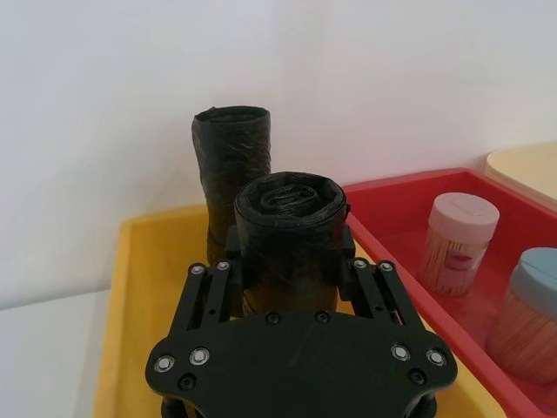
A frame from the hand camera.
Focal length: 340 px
Q1. How far are the garbage bag at x=288, y=219 and point x=155, y=236 from each other in cm? Answer in JSON.
A1. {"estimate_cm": 22}

Q2. Does point x=116, y=95 lie beyond 20 cm of the camera? Answer in JSON.
A2. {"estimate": true}

Q3. In terms of depth, which comes first from the camera: point x=223, y=133 or point x=295, y=186? Answer in JSON.
A3. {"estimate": "point x=295, y=186"}

Q4. How far is the garbage bag at x=288, y=219 from where the picture was taken in cm? Answer in JSON.
A4. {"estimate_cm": 15}

